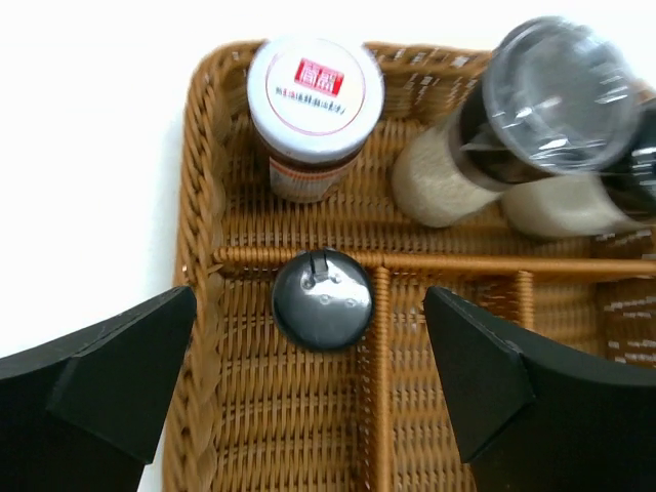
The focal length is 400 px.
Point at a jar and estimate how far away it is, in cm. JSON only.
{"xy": [315, 89], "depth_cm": 17.8}
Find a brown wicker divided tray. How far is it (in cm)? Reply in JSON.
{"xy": [270, 415], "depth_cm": 24.5}
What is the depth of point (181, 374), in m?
0.19
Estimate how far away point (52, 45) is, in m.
0.27
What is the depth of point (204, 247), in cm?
20.4
